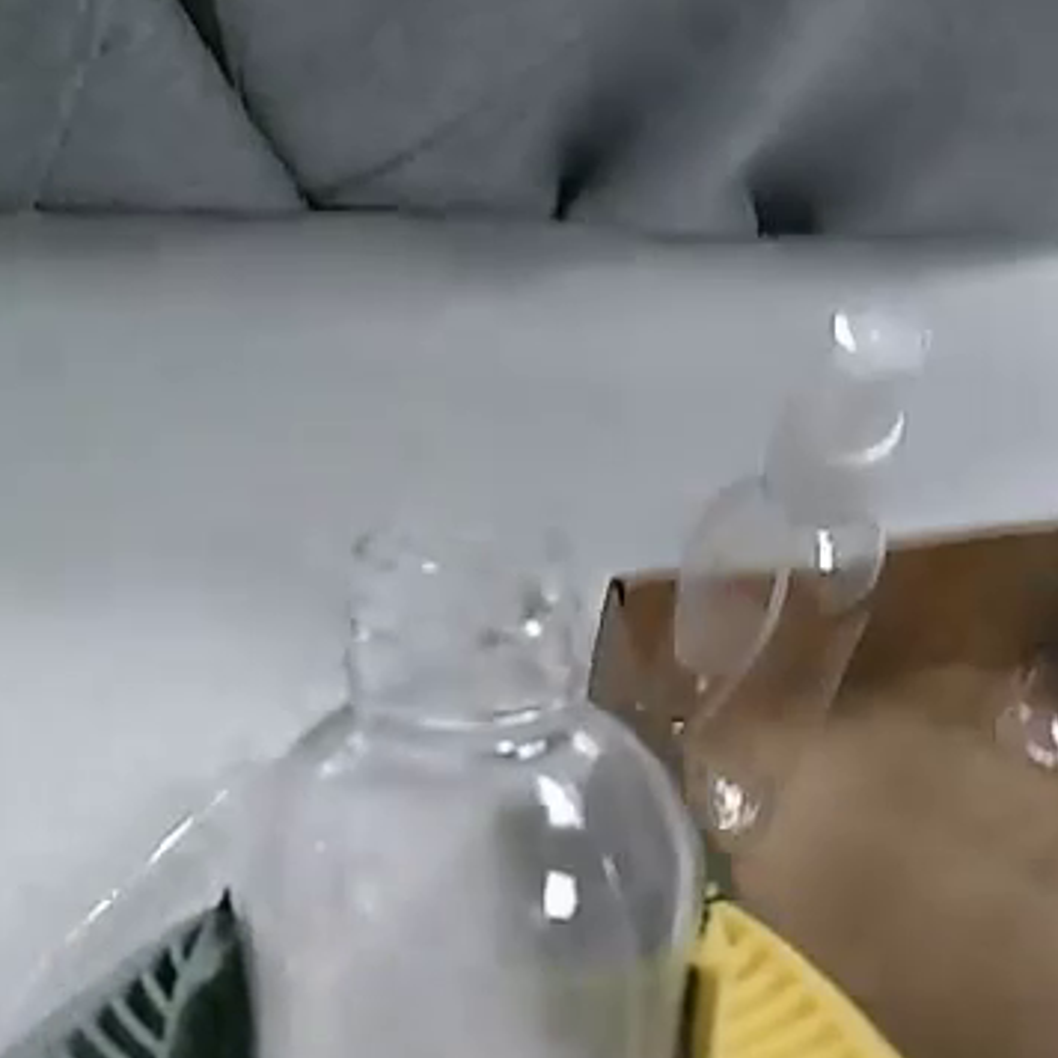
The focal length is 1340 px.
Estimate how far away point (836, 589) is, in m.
0.281
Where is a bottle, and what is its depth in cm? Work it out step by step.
Location: (786, 557)
Endpoints: (687, 547), (870, 601)
Span in the image = sqrt((870 - 687)^2 + (601 - 547)^2) = 191 px
Real span: about 4.0 cm
Distance = focal length * real span / span in the image = 1340 * 4.0 / 191 = 28.1 cm
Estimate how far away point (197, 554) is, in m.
0.402
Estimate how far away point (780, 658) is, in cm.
29.8
